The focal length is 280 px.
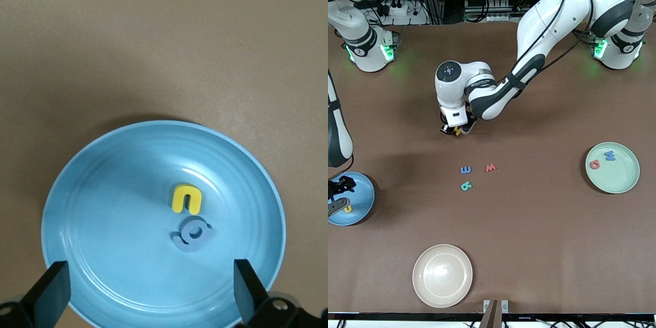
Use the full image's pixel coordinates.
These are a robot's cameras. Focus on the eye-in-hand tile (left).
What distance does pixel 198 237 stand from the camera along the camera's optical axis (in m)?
0.238

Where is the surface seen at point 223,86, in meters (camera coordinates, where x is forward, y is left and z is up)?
(0.223, -0.049, 0.062)

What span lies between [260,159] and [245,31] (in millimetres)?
103

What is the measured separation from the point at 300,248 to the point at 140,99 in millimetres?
196

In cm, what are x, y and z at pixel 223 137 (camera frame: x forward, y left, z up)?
(20.4, -4.4, 1.9)

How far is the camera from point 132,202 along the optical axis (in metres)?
0.236

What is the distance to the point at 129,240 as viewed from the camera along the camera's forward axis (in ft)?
0.798

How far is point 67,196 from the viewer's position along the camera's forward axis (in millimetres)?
225

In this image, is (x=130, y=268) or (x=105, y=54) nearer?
(x=105, y=54)

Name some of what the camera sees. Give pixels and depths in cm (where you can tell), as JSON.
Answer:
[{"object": "greyish-blue ring-shaped letter", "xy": [192, 233]}, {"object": "yellow arch-shaped letter", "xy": [187, 189], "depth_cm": 22.9}]

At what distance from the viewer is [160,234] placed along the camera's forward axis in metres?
0.242

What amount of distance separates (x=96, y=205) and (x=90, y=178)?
0.98 inches

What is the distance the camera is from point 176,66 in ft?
0.721

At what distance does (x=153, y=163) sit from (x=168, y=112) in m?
0.043

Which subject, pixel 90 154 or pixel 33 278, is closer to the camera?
pixel 90 154

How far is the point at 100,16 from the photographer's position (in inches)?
8.36

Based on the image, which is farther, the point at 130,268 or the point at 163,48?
the point at 130,268

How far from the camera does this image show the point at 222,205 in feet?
0.779
